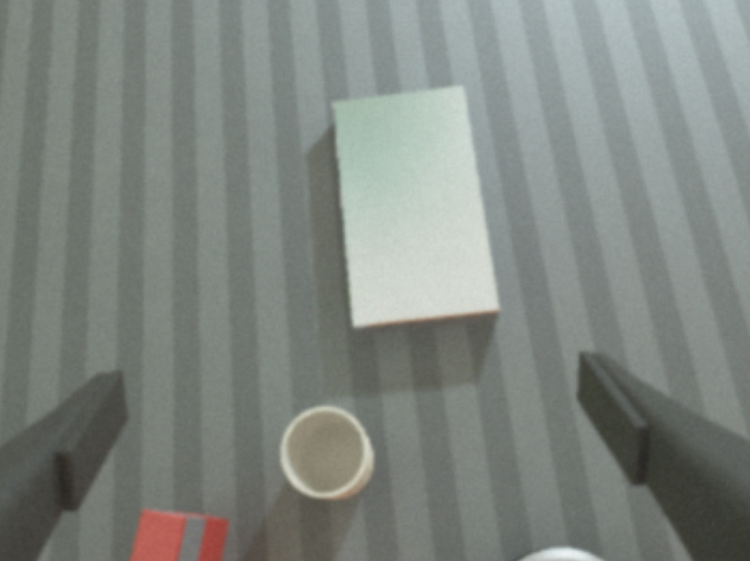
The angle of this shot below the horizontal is 71 deg.
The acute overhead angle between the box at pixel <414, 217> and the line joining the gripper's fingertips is 87 deg.
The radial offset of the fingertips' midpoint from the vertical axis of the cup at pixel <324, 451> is 49 mm.
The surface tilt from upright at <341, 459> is 90 deg.
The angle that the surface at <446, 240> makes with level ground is 0 deg.
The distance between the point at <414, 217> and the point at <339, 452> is 153 mm.
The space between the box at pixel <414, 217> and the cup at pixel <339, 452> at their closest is 55 mm.
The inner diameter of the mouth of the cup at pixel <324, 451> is 43 mm.
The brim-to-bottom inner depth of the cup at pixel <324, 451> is 47 mm.
